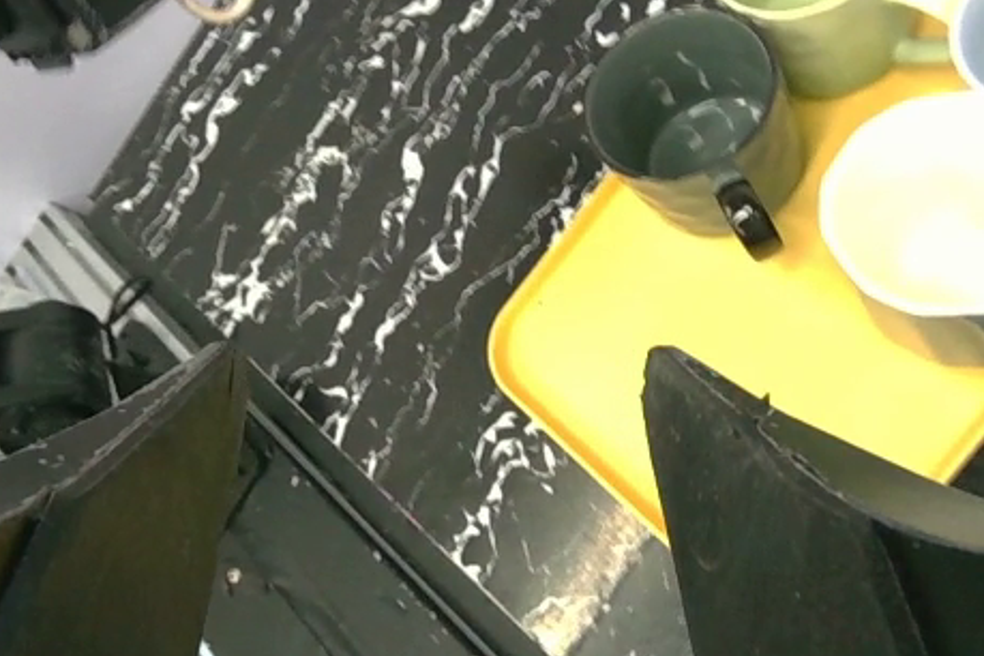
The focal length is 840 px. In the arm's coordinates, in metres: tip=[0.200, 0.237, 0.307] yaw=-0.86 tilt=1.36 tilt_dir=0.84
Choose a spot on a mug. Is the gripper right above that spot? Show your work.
Mug: pixel (689, 108)
Where the gripper would land: (792, 538)
Gap right in the image ≈ -0.008 m
Gap up in the image ≈ 0.216 m
Image right, in the arm's axes = (cos(yaw), sin(yaw)) = (cos(-0.86), sin(-0.86)) = (0.652, -0.758)
Image up, in the arm's axes = (-sin(yaw), cos(yaw)) = (0.758, 0.652)
Move = gap right × image right + gap up × image up = -0.008 × (0.652, -0.758) + 0.216 × (0.758, 0.652) = (0.159, 0.147) m
Target = tip + move = (0.200, 0.237) + (0.159, 0.147) = (0.359, 0.384) m
Distance to move = √(0.159² + 0.147²) = 0.217 m
Lined up (within 0.02 m)? 0.217 ≥ 0.02, so no
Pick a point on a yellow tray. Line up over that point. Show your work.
Yellow tray: pixel (627, 284)
Where the gripper would land: (792, 538)
Gap right in the image ≈ -0.062 m
Gap up in the image ≈ 0.136 m
Image right, in the arm's axes = (cos(yaw), sin(yaw)) = (cos(-0.86), sin(-0.86)) = (0.652, -0.758)
Image up, in the arm's axes = (-sin(yaw), cos(yaw)) = (0.758, 0.652)
Move = gap right × image right + gap up × image up = -0.062 × (0.652, -0.758) + 0.136 × (0.758, 0.652) = (0.063, 0.136) m
Target = tip + move = (0.200, 0.237) + (0.063, 0.136) = (0.263, 0.373) m
Distance to move = √(0.063² + 0.136²) = 0.150 m
Lined up to begin with (within 0.02 m)? 0.150 ≥ 0.02, so no
